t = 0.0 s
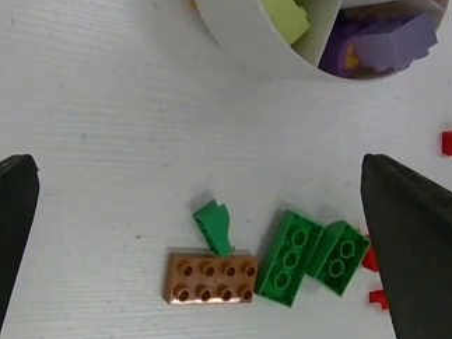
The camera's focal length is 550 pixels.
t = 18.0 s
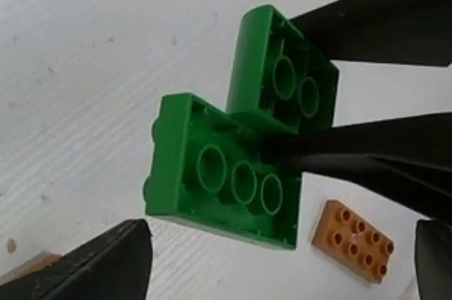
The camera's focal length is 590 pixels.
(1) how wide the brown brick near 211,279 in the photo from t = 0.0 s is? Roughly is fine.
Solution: 32 mm
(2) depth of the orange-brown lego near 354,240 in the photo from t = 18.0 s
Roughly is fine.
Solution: 384 mm
